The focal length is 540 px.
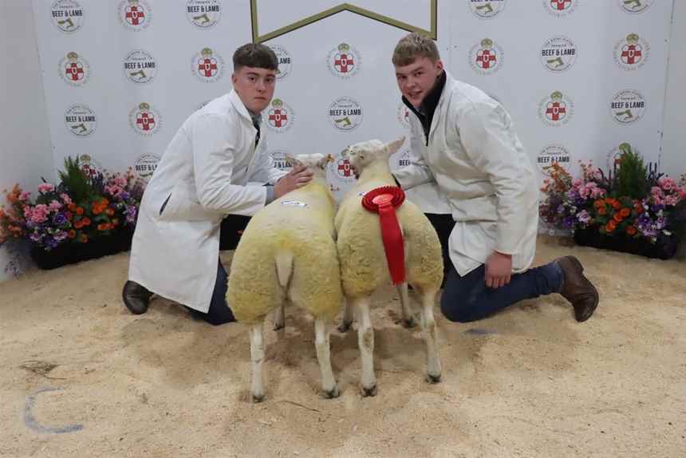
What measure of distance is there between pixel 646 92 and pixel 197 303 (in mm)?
3642

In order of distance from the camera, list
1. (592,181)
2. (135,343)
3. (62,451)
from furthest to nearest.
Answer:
(592,181)
(135,343)
(62,451)

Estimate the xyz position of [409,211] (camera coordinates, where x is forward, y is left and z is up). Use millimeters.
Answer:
(2203, -271, 70)

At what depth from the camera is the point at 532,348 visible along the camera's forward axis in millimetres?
2664

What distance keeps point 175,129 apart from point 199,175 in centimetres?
180

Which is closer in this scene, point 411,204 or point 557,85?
point 411,204

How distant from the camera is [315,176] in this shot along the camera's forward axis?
2.78 meters

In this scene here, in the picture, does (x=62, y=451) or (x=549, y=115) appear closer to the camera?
(x=62, y=451)

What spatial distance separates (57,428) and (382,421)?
4.23ft

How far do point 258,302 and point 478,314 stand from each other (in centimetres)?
136

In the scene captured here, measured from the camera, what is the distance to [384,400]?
2.25 m

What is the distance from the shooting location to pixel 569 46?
4133mm

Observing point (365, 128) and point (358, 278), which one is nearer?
point (358, 278)

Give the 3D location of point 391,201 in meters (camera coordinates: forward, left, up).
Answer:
(2.14, -0.19, 0.11)

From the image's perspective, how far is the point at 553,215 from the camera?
4352mm

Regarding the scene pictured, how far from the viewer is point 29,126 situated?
4223 millimetres

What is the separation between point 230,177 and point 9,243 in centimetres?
224

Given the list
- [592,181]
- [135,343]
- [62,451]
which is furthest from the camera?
[592,181]

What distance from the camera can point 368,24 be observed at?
163 inches

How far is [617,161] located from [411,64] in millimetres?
2433

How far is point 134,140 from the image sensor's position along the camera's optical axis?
14.6ft

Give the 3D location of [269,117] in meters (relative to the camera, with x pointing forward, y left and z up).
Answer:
(4.37, 0.60, 0.90)

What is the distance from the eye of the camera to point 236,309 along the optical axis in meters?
2.16
